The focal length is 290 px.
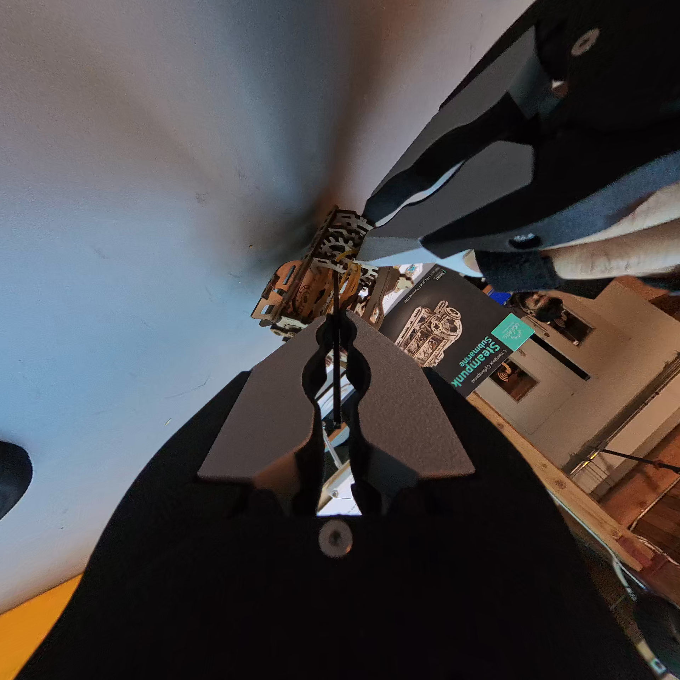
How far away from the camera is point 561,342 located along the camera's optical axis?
427.8 cm

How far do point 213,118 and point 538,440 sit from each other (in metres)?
5.12

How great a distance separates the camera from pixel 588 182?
0.07 metres

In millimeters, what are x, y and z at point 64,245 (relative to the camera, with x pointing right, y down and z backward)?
(-101, -34, -104)

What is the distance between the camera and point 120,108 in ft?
0.29

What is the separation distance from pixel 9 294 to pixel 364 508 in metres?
0.38

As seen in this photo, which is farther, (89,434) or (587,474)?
(587,474)

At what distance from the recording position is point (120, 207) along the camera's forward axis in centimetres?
10.8

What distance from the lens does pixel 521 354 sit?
4381 millimetres

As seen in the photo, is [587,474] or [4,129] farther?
[587,474]

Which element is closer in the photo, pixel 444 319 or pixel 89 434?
pixel 89 434

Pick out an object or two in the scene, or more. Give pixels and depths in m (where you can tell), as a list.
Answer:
- yellow rubber bands (347, 272)
- dark printed box (452, 331): 0.426 m
- thin black rod (336, 368): 0.127 m

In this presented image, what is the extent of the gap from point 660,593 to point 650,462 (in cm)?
176.3

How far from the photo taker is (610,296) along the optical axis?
4.28 m

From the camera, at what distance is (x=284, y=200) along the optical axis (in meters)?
0.16

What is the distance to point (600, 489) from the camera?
144.72 inches

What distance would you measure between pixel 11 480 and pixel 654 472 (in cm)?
522.3

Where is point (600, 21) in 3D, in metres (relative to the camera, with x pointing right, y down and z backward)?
(0.068, -0.084, -0.075)
